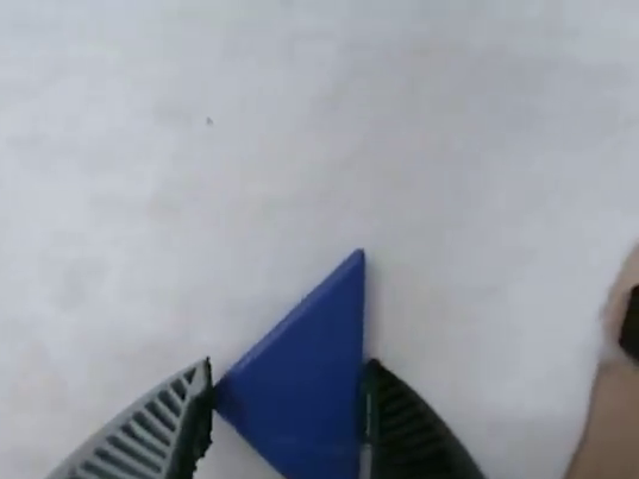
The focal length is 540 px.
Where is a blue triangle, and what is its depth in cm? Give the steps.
Pixel: (288, 397)
Edge pixels: (217, 392), (356, 396)
Span in the image = √((356 − 217)² + (396 − 392)²) = 139 px
Real span ≈ 3.0 cm
Depth = focal length × real span / span in the image = 540 × 3.0 / 139 = 11.7 cm
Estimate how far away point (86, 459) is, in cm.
9.2
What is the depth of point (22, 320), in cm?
12.7
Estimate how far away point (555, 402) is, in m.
0.116
